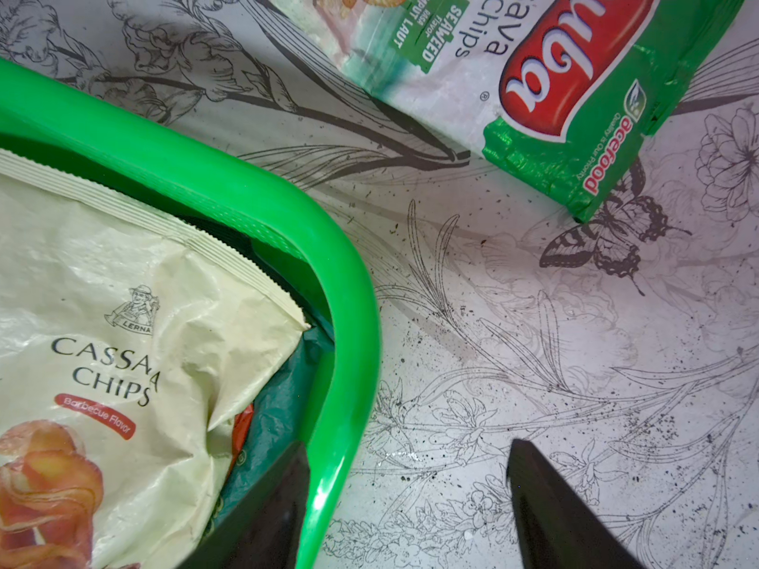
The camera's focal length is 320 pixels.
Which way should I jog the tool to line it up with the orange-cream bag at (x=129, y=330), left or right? Hmm, left.
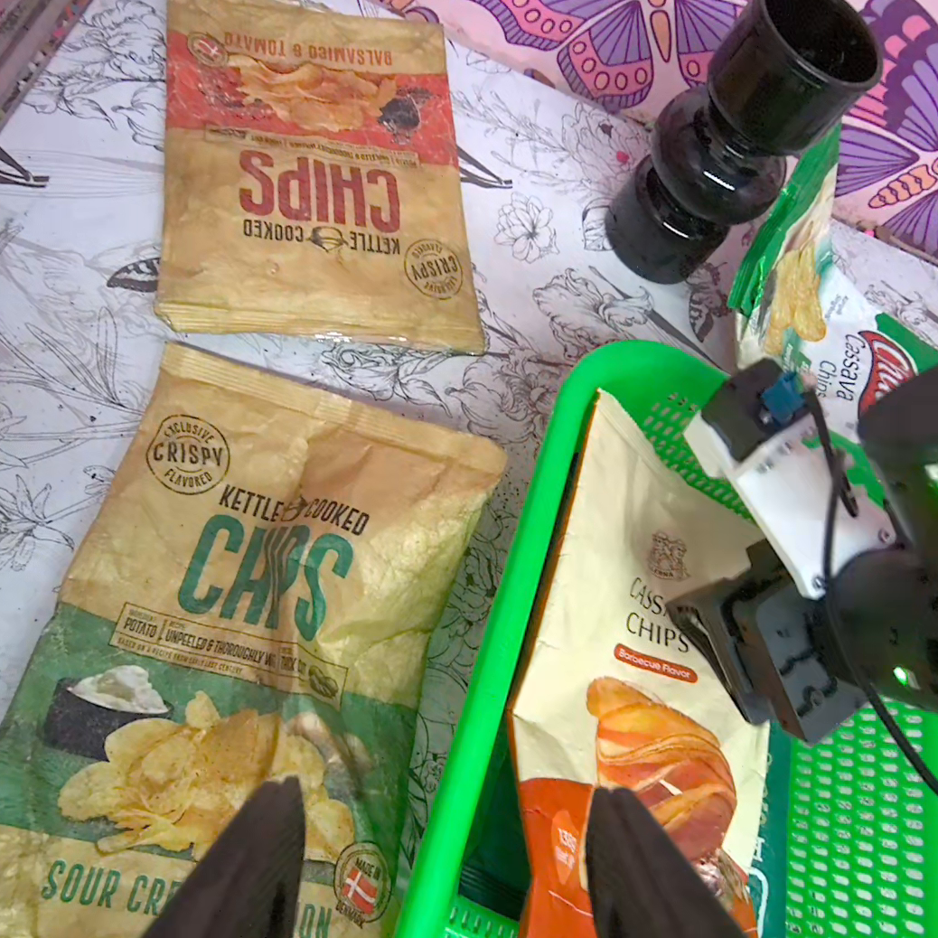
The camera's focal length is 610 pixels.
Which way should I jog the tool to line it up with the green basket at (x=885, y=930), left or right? Hmm, right.
